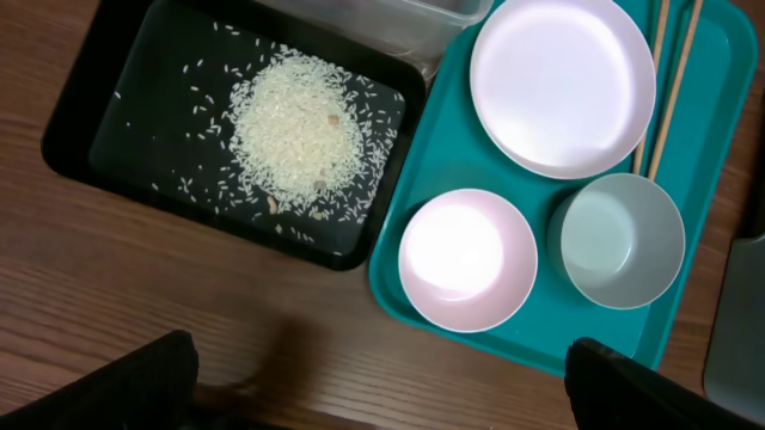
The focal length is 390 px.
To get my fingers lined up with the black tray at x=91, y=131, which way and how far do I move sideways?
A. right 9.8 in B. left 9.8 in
B
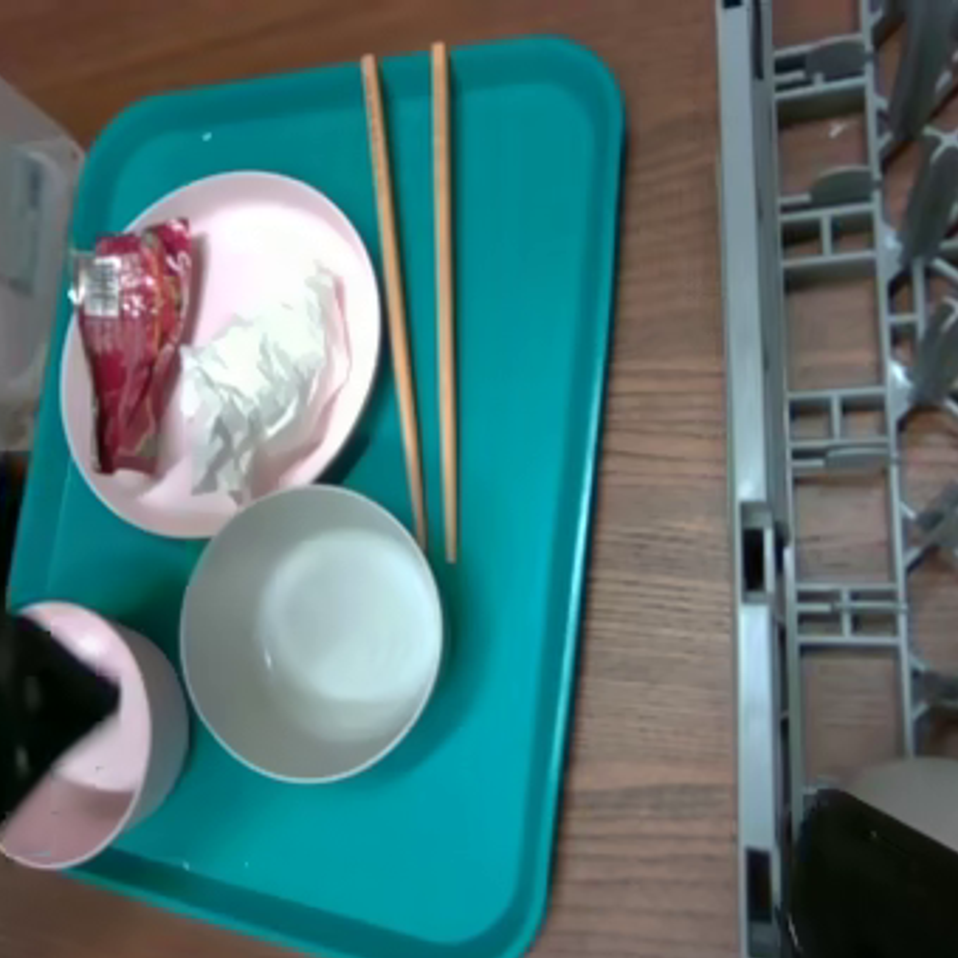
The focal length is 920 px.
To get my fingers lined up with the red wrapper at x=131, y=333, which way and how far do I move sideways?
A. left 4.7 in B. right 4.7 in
A
